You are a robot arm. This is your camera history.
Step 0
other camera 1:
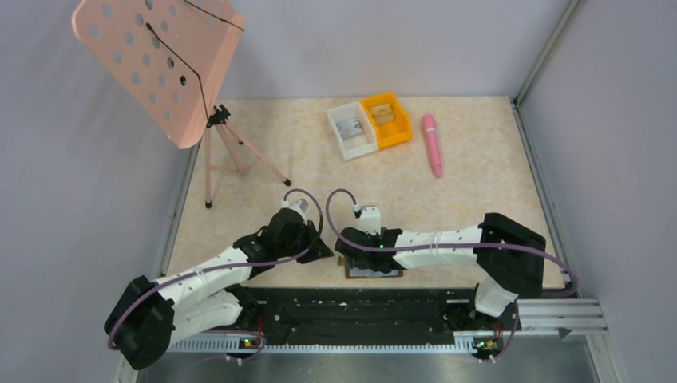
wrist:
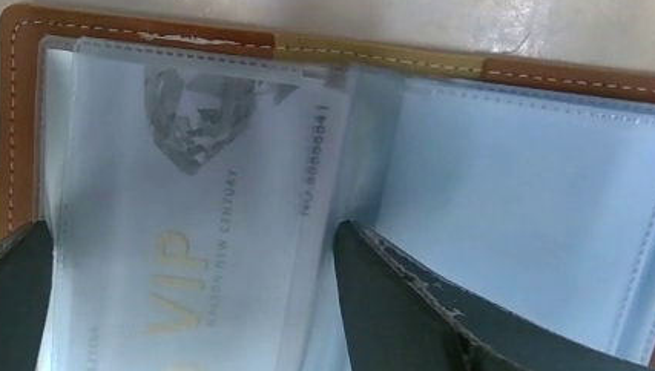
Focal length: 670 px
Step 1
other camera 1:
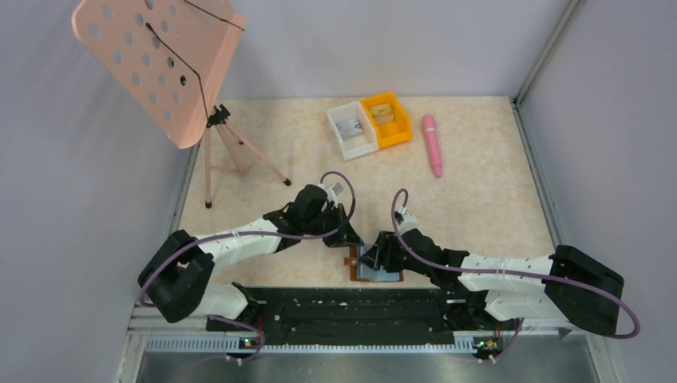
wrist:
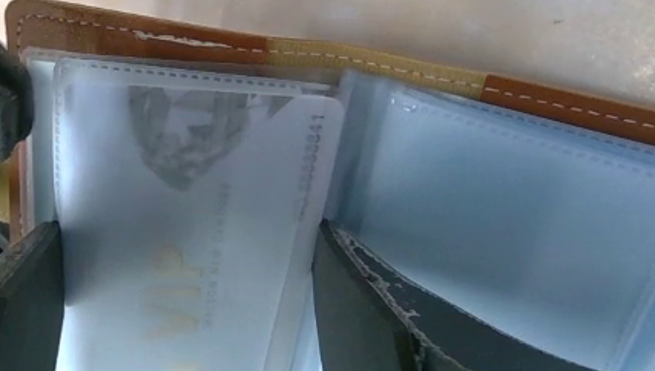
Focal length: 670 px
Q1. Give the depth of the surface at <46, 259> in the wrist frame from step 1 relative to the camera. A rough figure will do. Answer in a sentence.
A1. Looking through the camera, the surface at <46, 259> in the wrist frame from step 1 is about 12 cm away.

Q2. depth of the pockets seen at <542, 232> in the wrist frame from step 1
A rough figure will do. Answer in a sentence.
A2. In camera coordinates, the pockets seen at <542, 232> in the wrist frame from step 1 has a depth of 14 cm.

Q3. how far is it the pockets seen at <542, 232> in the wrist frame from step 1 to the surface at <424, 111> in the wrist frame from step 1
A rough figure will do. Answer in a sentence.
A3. The distance separating the pockets seen at <542, 232> in the wrist frame from step 1 and the surface at <424, 111> in the wrist frame from step 1 is roughly 3 cm.

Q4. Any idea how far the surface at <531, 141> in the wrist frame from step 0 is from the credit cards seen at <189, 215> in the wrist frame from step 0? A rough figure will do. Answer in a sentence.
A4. The vector from the surface at <531, 141> in the wrist frame from step 0 to the credit cards seen at <189, 215> in the wrist frame from step 0 has a length of 7 cm.

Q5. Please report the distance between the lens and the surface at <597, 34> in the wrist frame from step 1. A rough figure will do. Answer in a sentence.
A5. The surface at <597, 34> in the wrist frame from step 1 is at a depth of 14 cm.

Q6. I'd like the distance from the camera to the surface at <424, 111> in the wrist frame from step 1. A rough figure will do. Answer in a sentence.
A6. The camera sees the surface at <424, 111> in the wrist frame from step 1 at a depth of 13 cm.

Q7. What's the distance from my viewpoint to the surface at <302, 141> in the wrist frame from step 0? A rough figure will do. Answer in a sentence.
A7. Relative to the camera, the surface at <302, 141> in the wrist frame from step 0 sits at a depth of 14 cm.

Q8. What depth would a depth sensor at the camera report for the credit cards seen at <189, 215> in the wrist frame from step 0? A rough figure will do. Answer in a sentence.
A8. The distance between the lens and the credit cards seen at <189, 215> in the wrist frame from step 0 is 14 cm.

